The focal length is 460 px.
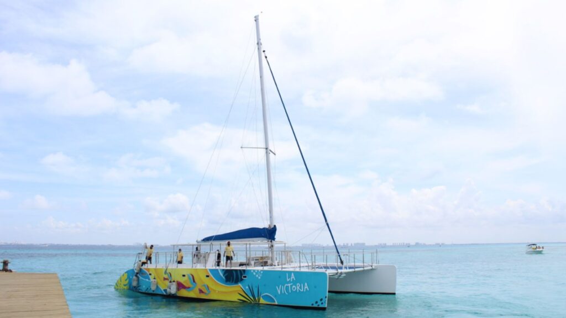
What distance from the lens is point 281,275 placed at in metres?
14.8

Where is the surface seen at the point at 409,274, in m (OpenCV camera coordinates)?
(9.23, 8.46, 33.72)

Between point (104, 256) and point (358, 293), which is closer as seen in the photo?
point (358, 293)

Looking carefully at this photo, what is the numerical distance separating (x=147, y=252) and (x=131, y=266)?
29025 mm

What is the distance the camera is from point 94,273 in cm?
3622

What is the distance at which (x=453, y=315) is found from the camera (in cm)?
1481

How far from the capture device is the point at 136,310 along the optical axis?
16.2m

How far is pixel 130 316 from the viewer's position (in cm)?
1514

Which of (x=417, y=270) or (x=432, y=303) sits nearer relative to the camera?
(x=432, y=303)

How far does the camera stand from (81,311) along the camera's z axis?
16281mm

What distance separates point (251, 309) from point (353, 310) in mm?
3343

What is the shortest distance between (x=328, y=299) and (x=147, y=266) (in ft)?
25.8

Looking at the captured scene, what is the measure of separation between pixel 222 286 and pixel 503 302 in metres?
11.1

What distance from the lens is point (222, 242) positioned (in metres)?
17.8

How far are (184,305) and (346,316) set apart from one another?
600 centimetres

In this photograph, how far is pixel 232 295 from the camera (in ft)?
51.9

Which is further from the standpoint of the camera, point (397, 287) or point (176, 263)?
point (397, 287)

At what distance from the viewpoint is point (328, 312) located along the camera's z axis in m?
14.7

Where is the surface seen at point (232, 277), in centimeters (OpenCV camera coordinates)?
(-175, 410, 1595)

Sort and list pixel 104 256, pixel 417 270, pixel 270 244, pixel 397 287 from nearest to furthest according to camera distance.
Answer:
pixel 270 244
pixel 397 287
pixel 417 270
pixel 104 256

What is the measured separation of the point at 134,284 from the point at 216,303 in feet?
18.1

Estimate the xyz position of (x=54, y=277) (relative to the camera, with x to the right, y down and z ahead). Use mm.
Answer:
(-6446, 3360, 13016)

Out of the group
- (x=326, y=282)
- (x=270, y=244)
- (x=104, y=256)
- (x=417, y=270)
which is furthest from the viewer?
(x=104, y=256)
